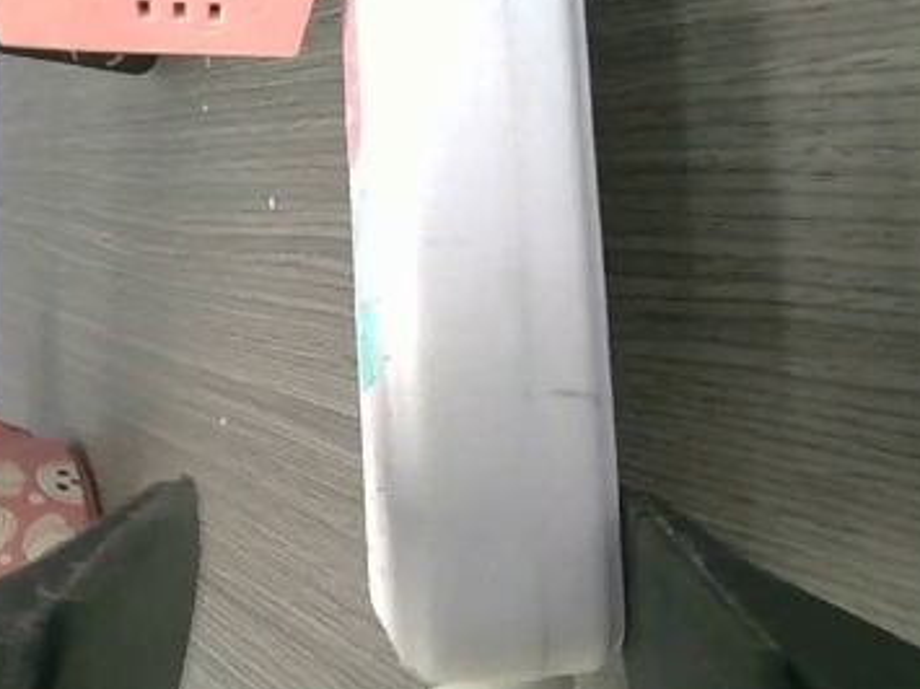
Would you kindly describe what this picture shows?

A long white object with rounded edges lies between dark gripper fingers on a grey wood-grain surface, with a pink item with small square holes at the top left and a patterned pink item at the lower left.

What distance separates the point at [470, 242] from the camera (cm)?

13.6

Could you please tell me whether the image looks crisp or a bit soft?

A bit soft and blurry

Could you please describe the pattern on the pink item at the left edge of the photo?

It has pale ghost-like shapes, one with a small dark-eyed face, on a pink background.

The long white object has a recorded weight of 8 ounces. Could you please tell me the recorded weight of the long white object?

8 ounces

